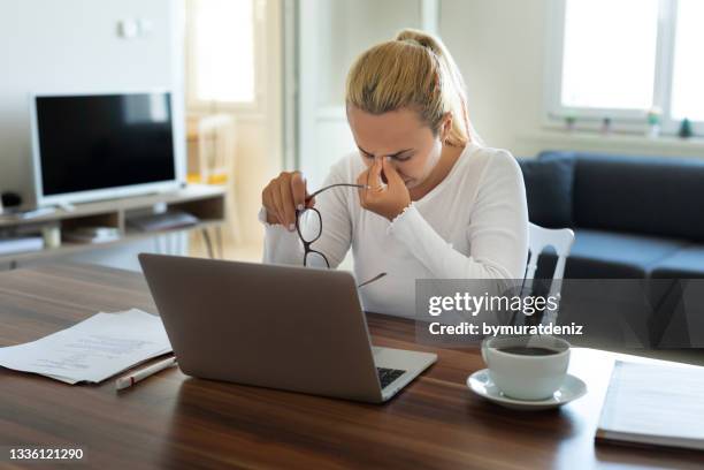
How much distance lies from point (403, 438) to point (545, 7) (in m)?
3.92

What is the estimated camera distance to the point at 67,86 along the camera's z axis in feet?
12.5

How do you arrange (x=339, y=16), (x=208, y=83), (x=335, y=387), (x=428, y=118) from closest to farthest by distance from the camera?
(x=335, y=387) → (x=428, y=118) → (x=339, y=16) → (x=208, y=83)

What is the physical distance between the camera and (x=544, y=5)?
453 cm

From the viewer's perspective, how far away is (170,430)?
41.8 inches

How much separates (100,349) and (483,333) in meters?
0.65

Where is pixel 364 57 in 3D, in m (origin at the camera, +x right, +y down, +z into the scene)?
(0.02, -0.34, 1.60)

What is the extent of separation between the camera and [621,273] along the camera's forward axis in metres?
3.38

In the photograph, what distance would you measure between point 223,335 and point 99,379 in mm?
209

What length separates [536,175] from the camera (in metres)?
3.97

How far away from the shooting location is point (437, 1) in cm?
488

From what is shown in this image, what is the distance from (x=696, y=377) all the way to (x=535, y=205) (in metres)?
2.83

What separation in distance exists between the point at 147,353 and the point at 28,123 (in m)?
2.74

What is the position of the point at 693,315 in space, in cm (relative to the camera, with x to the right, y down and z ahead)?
(131, 31, 323)

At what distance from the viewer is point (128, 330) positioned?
1.47m

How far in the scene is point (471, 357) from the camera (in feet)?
4.31

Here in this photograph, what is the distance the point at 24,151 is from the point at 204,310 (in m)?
2.90

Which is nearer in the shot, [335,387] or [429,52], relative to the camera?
[335,387]

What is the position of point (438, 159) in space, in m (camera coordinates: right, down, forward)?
(0.18, -0.16, 1.75)

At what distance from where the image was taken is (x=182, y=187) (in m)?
4.25

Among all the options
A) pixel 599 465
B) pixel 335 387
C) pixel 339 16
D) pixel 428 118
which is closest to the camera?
pixel 599 465

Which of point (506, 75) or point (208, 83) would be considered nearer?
point (506, 75)

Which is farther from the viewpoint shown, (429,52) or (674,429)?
(429,52)
